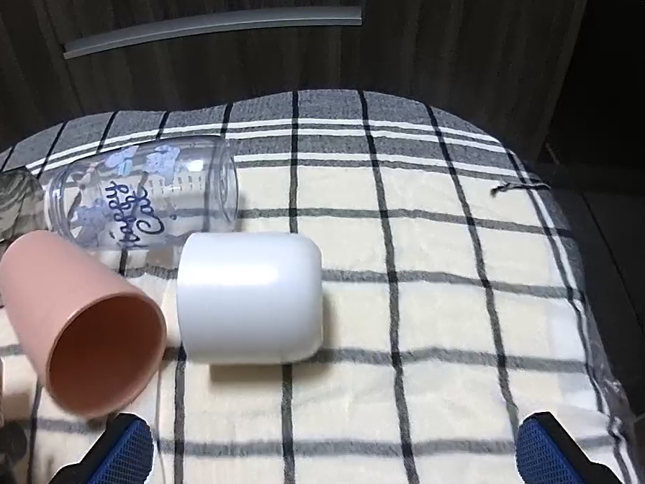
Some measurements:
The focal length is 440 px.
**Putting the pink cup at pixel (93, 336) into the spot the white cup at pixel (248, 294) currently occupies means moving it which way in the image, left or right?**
right

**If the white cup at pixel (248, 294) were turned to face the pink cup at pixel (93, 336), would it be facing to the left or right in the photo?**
left

